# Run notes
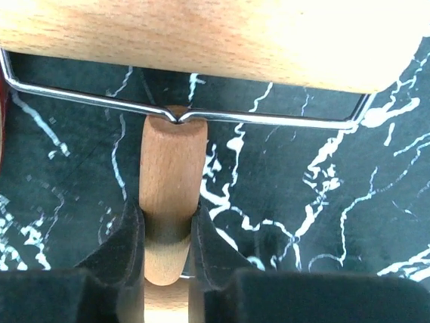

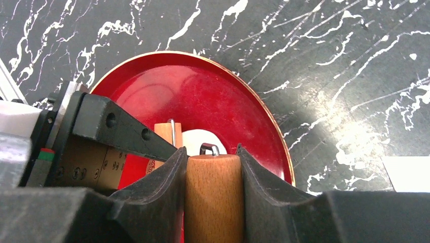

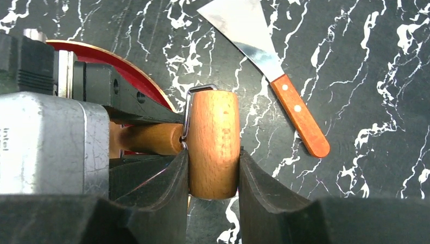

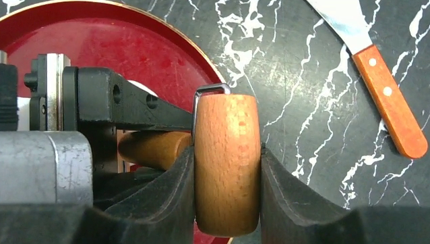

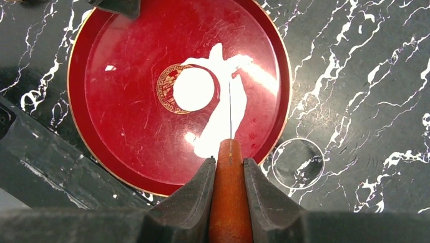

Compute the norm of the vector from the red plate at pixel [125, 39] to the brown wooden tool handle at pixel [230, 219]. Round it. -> 36 cm
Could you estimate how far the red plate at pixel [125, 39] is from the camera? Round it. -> 39 cm
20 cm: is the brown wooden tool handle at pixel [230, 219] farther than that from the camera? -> Nope
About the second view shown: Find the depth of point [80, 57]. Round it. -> 33 cm
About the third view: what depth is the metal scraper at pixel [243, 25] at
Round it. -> 30 cm
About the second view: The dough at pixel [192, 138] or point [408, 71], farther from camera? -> The dough at pixel [192, 138]
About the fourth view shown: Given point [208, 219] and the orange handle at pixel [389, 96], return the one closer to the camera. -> Point [208, 219]
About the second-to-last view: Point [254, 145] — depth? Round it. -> 12 cm
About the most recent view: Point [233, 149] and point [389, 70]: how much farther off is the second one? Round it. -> 21 cm
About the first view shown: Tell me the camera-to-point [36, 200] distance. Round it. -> 17 cm
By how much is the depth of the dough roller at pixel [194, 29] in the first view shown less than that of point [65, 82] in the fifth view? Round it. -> 33 cm
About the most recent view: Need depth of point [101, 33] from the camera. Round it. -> 39 cm
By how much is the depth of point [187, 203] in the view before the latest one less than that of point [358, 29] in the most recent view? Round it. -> 26 cm
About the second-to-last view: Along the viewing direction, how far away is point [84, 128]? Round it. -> 13 cm
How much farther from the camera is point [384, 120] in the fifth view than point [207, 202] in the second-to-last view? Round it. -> 24 cm
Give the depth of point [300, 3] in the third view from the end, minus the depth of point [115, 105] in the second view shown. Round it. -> 19 cm
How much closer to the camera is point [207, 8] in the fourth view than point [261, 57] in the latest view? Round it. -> 9 cm
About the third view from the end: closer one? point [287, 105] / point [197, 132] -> Point [197, 132]
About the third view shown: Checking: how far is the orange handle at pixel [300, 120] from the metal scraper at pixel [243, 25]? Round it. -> 14 cm
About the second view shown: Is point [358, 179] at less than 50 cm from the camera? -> Yep
